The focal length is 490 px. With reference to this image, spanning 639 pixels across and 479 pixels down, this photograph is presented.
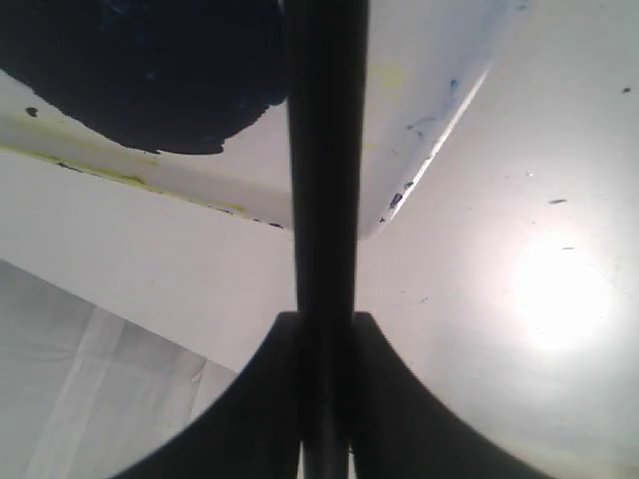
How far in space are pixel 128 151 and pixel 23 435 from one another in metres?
0.538

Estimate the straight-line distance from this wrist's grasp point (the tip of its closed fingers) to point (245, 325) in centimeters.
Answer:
42.0

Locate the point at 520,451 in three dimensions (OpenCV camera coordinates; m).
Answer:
(0.315, 0.367, 0.776)

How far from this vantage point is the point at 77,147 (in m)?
0.246

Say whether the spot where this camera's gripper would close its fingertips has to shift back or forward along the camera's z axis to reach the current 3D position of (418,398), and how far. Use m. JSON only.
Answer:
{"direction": "back", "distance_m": 0.040}

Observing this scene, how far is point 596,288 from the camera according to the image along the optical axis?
251 mm

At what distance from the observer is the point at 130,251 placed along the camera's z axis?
15.60 inches

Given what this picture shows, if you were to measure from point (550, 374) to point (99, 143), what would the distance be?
0.371 m

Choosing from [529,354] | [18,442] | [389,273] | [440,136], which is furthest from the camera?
[18,442]

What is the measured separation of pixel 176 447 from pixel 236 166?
17.3 centimetres

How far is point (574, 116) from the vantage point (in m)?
0.155

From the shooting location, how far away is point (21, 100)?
0.735ft

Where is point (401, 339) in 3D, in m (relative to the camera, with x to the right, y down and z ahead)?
(0.071, 0.105, 0.422)

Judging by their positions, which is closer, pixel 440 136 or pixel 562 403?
pixel 440 136

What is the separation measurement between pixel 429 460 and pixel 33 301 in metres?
0.667

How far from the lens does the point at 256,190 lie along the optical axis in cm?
24.5

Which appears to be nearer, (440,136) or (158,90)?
(440,136)

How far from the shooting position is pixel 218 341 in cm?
64.7

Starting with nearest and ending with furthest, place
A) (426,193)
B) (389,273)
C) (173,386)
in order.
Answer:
(426,193)
(389,273)
(173,386)

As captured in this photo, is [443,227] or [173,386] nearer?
[443,227]

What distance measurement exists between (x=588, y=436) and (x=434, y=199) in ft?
1.635

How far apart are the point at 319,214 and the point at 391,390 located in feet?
0.105

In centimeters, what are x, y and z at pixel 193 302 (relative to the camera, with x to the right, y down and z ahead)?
(-12.6, 8.6, 49.4)

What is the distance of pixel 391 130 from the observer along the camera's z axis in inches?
7.01

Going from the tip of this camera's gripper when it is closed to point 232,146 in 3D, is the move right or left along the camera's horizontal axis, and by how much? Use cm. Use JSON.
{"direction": "left", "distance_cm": 3.9}

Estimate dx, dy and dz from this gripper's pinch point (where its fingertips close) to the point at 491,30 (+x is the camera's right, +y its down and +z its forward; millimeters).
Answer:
(44, -81, 11)

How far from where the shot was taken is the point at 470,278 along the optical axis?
278 mm
